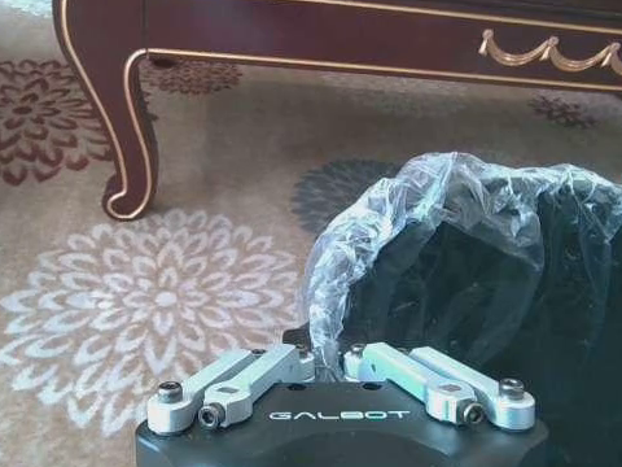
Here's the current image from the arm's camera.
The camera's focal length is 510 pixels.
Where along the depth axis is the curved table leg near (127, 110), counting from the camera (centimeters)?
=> 78.0cm or so.
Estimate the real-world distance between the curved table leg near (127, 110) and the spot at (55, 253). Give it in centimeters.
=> Just about 26.3cm.
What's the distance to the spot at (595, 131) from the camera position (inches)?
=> The depth is 59.4in.
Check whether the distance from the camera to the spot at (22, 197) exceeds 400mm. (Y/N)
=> Y
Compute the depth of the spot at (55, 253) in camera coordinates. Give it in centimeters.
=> Roughly 82.2cm from the viewpoint.
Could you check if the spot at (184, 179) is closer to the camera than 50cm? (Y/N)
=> N
